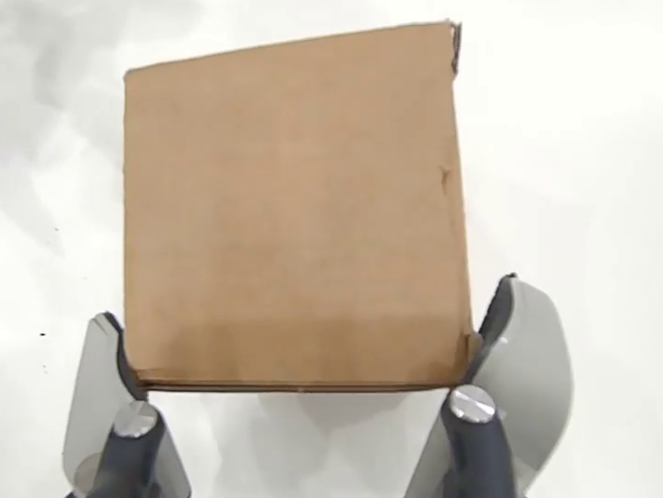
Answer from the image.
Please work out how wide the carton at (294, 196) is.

Best guess: 7.8 cm.

